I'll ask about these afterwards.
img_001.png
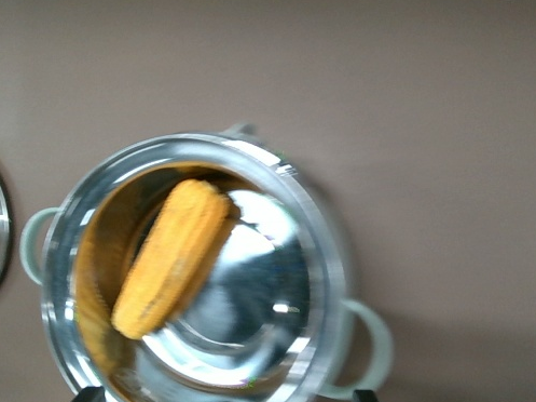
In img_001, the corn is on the left.
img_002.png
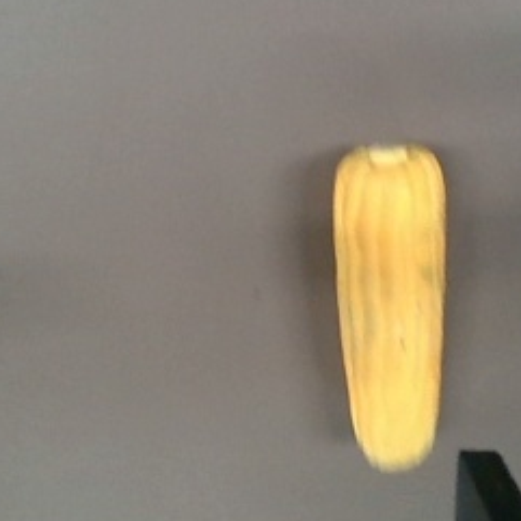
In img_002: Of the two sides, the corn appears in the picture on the right.
